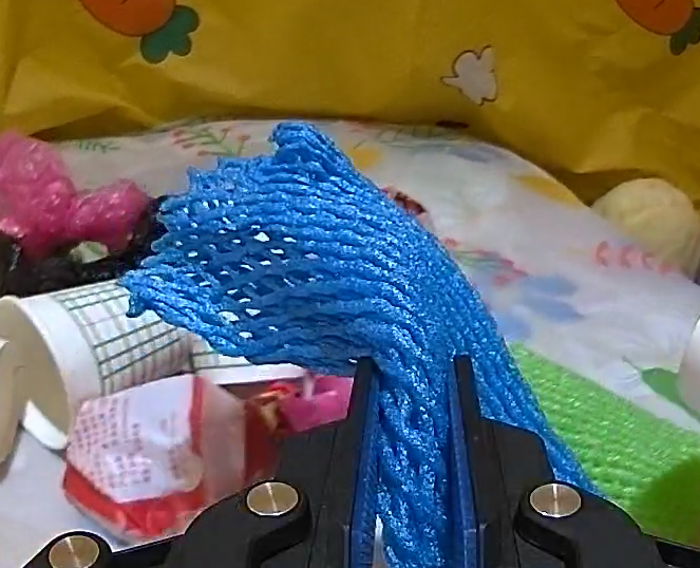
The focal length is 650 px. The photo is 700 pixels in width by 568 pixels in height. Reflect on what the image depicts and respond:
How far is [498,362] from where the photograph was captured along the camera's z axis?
0.135 m

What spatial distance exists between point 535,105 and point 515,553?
2.010 ft

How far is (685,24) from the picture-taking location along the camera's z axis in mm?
623

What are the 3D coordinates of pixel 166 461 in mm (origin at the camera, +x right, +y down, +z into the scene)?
(-65, 63, 214)

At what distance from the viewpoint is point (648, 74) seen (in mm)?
655

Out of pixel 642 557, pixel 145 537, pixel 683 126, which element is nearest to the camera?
pixel 642 557

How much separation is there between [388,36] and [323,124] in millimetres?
106

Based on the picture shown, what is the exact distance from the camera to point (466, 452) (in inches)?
3.55

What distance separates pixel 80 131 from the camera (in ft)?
1.826

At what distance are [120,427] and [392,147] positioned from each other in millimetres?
411

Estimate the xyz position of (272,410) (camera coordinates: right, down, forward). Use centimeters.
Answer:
(-2.9, 4.8, 23.8)

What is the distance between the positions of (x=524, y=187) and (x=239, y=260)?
41.9 centimetres

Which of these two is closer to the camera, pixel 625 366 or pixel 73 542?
pixel 73 542

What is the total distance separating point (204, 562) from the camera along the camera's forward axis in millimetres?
71

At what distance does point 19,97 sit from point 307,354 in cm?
47.6

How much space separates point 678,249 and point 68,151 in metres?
0.570

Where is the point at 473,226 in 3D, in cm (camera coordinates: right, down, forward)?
(9.2, -4.2, 47.0)

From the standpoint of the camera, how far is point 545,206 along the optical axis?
0.496 meters

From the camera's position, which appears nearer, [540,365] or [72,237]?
[540,365]

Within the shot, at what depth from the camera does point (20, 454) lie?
0.249 meters

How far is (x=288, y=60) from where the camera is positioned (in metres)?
0.567

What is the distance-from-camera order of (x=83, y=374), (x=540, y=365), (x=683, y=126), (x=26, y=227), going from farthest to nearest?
(x=683, y=126) > (x=26, y=227) > (x=540, y=365) > (x=83, y=374)

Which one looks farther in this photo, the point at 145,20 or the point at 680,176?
the point at 680,176
